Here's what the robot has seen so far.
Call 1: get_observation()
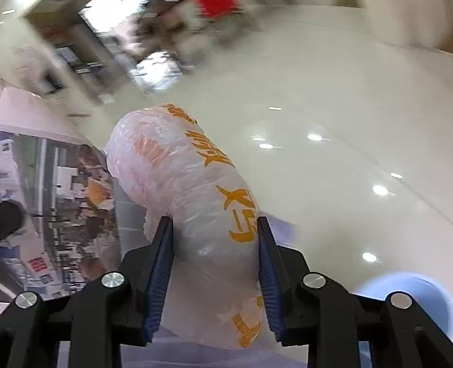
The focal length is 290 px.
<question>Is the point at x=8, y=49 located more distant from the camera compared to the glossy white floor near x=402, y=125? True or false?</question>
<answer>true</answer>
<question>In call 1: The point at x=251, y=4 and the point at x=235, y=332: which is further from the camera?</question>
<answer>the point at x=251, y=4</answer>
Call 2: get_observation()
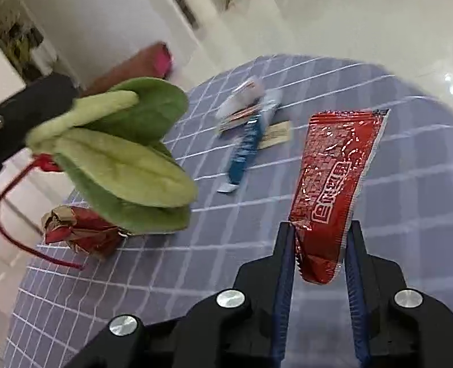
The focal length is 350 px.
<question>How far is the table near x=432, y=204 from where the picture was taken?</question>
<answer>0.159 m</answer>
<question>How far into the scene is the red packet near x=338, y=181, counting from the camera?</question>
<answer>0.119 m</answer>
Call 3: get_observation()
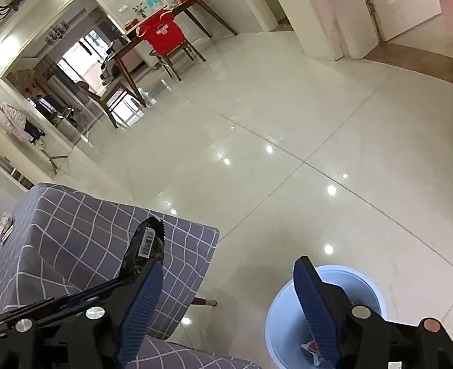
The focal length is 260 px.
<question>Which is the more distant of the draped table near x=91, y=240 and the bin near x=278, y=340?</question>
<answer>the bin</answer>
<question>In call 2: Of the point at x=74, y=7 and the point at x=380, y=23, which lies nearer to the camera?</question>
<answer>the point at x=380, y=23</answer>
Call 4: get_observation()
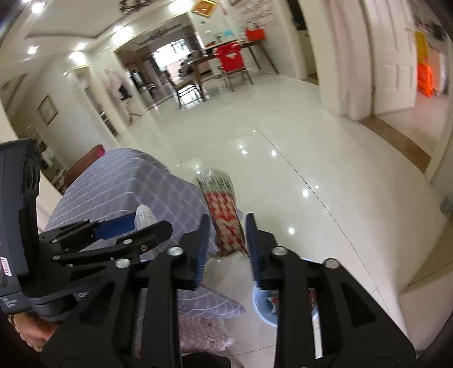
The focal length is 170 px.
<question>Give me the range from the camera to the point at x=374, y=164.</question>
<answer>0.831 m</answer>
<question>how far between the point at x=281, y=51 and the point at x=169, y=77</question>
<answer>1.938 m</answer>
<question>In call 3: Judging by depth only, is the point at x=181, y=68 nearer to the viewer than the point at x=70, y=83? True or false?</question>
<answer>true</answer>
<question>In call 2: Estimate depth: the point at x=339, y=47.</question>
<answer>1.790 m</answer>
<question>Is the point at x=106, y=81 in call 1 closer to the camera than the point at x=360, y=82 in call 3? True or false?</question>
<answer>false</answer>
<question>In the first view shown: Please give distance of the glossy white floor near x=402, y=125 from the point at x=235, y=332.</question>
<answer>1.177 m</answer>
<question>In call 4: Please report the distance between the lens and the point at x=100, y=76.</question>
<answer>2.834 m</answer>
